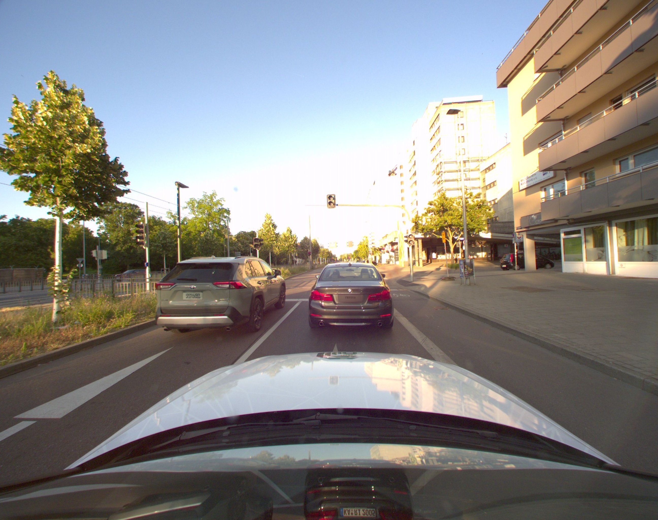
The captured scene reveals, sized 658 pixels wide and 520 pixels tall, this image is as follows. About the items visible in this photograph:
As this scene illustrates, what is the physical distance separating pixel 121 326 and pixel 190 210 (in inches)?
2980

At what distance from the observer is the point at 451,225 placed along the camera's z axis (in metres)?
31.8

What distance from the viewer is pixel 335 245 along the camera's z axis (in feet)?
247

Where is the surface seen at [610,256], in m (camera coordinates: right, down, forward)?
(13.38, -0.12, 11.91)

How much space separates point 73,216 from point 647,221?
21.2m

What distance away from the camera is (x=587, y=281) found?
1025 centimetres

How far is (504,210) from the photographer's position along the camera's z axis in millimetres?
46514

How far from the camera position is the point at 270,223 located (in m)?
26.2

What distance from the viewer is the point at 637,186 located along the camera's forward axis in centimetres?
922

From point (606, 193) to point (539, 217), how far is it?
5.76 m

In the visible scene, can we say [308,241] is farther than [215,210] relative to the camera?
No

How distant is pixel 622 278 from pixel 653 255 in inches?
71.1

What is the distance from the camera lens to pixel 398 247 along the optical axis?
148 ft

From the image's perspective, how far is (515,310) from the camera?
6.21 metres

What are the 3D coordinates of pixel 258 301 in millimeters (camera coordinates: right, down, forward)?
(-1679, 940, 5509)

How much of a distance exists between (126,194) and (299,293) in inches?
284

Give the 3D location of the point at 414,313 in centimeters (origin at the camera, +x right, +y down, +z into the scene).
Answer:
(227, 153, 689)

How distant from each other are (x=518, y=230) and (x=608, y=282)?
9467 mm

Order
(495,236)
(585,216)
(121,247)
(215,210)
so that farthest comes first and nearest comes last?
(215,210) > (121,247) > (495,236) > (585,216)

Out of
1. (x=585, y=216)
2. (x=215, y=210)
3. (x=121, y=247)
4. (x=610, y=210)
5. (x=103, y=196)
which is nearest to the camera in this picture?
(x=103, y=196)

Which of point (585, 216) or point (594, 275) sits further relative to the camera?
point (585, 216)

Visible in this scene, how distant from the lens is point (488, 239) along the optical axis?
3788 centimetres

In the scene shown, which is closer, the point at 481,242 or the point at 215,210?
the point at 481,242
